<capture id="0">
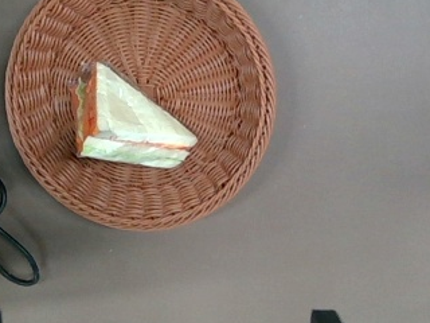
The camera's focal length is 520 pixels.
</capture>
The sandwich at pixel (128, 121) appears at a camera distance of 20.5 inches.
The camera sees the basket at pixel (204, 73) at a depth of 23.3 inches.
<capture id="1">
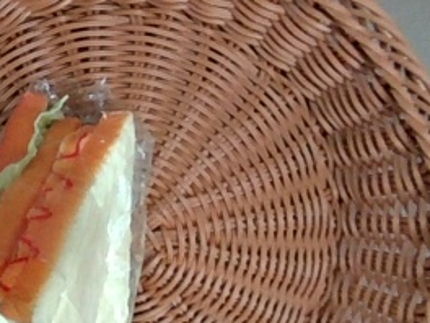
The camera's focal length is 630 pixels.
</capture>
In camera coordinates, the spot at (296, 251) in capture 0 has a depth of 26.2 inches.
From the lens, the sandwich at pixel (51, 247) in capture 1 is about 7.7 inches away.
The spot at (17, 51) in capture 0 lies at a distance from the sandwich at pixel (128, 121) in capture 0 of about 5.7 inches.
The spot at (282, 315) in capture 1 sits 12.6 inches from the camera.
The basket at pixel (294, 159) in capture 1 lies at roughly 12.2 inches from the camera.
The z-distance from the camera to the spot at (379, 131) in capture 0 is 24.8 inches.
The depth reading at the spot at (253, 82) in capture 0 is 22.5 inches.
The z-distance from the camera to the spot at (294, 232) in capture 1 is 12.4 inches.
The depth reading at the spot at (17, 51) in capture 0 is 21.4 inches.
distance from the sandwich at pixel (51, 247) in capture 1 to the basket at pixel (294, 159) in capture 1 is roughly 5.8 inches
